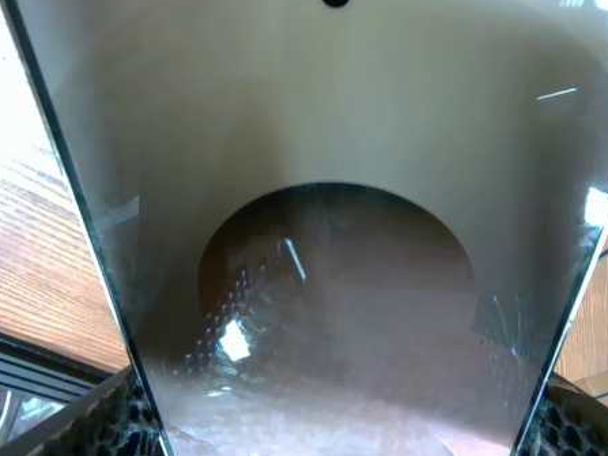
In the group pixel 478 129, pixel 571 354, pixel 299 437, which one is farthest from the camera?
pixel 571 354

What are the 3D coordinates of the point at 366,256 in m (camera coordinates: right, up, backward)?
(0.010, -0.005, -0.069)

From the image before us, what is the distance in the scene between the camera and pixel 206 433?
0.298ft

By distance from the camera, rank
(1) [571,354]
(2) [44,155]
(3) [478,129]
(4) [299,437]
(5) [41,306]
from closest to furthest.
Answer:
1. (3) [478,129]
2. (4) [299,437]
3. (2) [44,155]
4. (5) [41,306]
5. (1) [571,354]

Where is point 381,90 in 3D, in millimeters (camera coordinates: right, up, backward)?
(10, 18, -58)

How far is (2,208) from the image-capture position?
328 millimetres

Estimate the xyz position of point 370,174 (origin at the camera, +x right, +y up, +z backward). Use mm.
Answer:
(10, 8, -64)

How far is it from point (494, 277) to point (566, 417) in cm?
2.8

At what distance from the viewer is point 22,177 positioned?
1.016 ft

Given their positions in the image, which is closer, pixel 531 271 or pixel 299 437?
pixel 531 271

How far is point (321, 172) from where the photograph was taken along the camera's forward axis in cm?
6.4

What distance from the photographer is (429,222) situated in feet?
0.216

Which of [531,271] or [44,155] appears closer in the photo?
[531,271]

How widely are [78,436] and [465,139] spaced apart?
0.236 ft

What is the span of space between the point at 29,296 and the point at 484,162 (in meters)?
0.436

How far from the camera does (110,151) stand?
0.208 ft

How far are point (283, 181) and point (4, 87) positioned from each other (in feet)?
0.879

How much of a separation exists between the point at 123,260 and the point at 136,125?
22 mm

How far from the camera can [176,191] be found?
0.217ft

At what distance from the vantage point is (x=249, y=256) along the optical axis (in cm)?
7.0

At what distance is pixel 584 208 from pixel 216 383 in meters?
0.069

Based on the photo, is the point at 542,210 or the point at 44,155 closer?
the point at 542,210

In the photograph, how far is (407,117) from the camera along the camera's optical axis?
0.059 m
